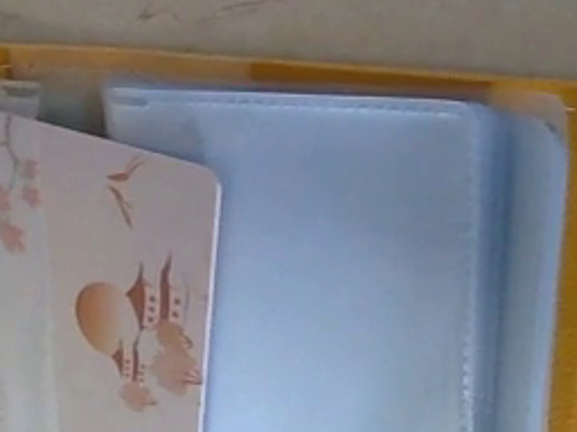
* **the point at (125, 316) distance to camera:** 138 mm
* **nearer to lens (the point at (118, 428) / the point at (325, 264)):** The point at (325, 264)
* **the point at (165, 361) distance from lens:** 137 mm
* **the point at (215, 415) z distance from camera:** 136 mm
